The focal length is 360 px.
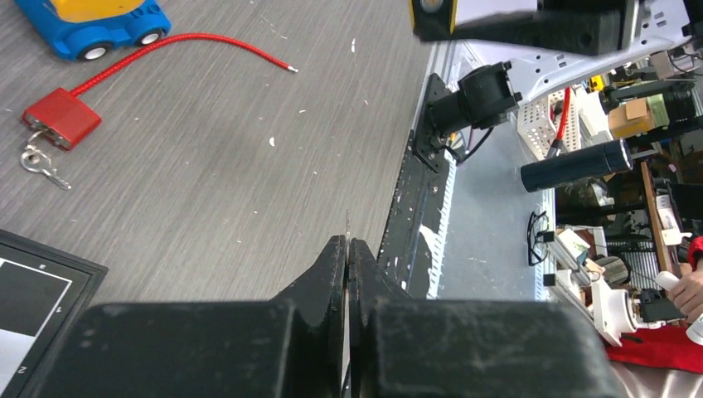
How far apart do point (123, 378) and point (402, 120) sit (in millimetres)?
573

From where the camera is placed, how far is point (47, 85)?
0.26 meters

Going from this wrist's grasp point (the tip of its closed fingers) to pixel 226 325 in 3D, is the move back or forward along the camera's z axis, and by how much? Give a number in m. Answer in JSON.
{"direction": "back", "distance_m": 0.116}

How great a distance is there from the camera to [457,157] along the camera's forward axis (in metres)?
0.65

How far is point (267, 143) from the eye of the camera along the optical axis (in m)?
0.39

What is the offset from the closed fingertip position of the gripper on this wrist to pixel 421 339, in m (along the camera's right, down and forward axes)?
(0.009, -0.006, -0.117)

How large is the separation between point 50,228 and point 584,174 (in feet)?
2.91

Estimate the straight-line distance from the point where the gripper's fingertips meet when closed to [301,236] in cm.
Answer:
24.8

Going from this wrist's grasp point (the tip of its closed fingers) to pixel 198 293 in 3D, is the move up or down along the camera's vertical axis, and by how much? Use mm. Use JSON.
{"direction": "down", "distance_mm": 62}

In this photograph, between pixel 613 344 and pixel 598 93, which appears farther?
pixel 598 93

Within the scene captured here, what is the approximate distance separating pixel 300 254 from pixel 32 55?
27.3cm

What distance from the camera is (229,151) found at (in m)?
0.35

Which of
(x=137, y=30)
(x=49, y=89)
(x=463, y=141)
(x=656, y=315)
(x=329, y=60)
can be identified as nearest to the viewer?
(x=49, y=89)

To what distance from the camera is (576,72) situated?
47.3 cm

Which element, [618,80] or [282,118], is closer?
[282,118]

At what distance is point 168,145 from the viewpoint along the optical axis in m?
0.32

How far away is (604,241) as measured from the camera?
3282mm

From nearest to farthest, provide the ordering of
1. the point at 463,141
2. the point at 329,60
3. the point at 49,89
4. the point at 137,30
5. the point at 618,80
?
the point at 49,89, the point at 137,30, the point at 329,60, the point at 463,141, the point at 618,80

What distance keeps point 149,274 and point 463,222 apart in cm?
49.7

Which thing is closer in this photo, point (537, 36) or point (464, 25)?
point (537, 36)

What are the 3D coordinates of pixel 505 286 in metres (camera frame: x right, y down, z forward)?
(0.292, 0.164, 0.678)

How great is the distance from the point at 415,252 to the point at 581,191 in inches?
120.71

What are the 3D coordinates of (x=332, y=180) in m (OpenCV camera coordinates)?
(-0.023, -0.024, 0.441)

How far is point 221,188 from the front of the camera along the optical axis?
34.0 centimetres

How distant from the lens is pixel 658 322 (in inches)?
35.55

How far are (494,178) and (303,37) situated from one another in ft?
1.63

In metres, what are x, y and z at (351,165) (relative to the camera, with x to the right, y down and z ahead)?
(-0.001, -0.045, 0.469)
